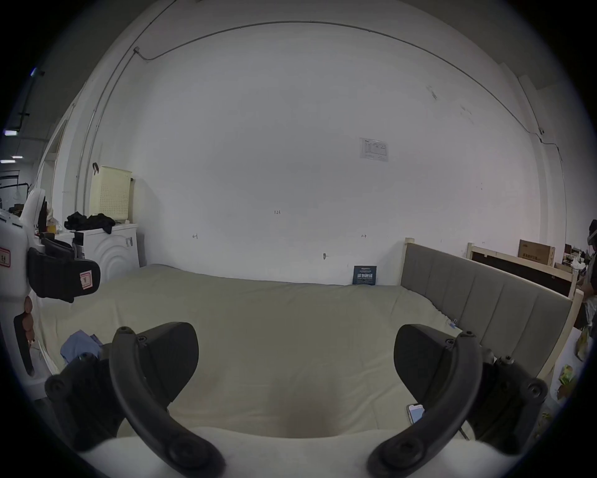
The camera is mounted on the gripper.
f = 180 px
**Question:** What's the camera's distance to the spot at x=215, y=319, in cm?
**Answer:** approx. 64.3 cm

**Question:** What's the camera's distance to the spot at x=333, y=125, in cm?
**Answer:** approx. 109.1 cm

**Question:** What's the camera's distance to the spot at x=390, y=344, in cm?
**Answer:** approx. 51.3 cm

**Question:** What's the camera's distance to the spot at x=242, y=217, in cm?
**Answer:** approx. 118.7 cm

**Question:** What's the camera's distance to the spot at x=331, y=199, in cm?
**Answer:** approx. 116.3 cm

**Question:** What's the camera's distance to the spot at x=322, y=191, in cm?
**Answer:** approx. 115.8 cm

